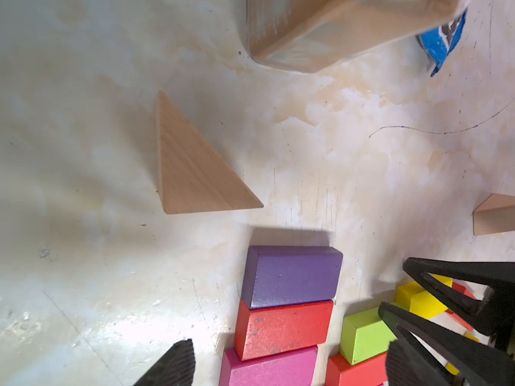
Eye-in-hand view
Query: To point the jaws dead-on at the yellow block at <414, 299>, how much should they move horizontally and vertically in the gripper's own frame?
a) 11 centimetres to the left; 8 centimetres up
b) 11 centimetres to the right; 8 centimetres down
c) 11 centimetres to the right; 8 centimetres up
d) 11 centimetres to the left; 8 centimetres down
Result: b)
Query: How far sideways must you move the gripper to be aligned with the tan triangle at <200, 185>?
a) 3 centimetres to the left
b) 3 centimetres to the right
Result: a)
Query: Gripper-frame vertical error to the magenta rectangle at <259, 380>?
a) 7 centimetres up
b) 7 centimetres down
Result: b)
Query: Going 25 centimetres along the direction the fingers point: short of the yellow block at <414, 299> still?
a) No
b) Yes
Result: a)
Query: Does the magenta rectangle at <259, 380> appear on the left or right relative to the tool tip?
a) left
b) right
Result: a)
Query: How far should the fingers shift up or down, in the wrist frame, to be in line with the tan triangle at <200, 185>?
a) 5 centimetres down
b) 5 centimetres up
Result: b)
